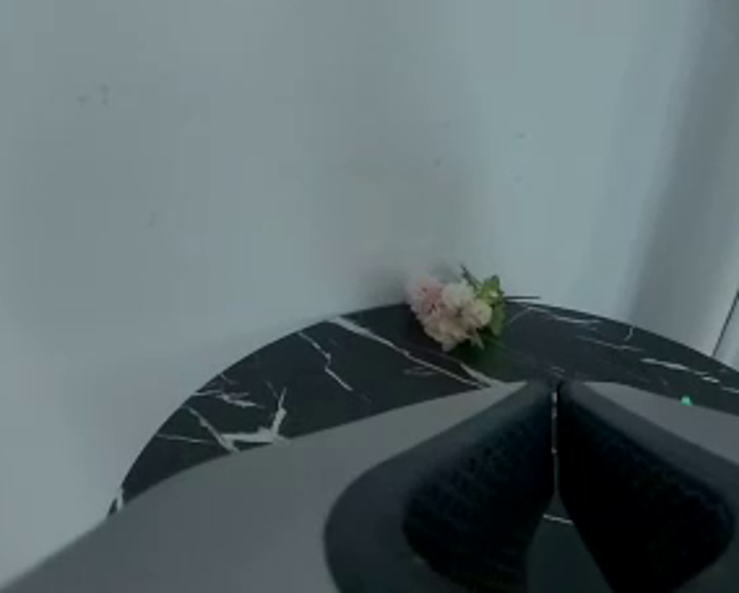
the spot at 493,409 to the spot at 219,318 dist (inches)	21.0
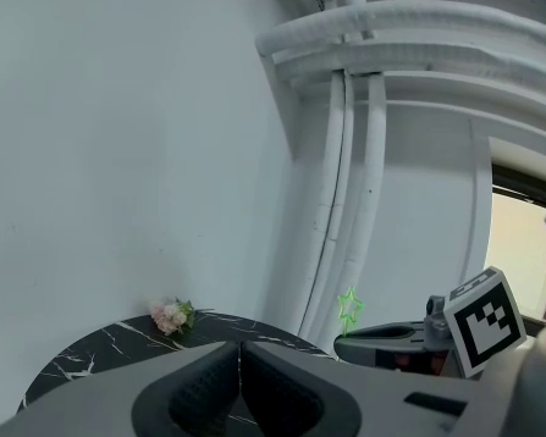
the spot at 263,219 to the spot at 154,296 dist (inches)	27.6
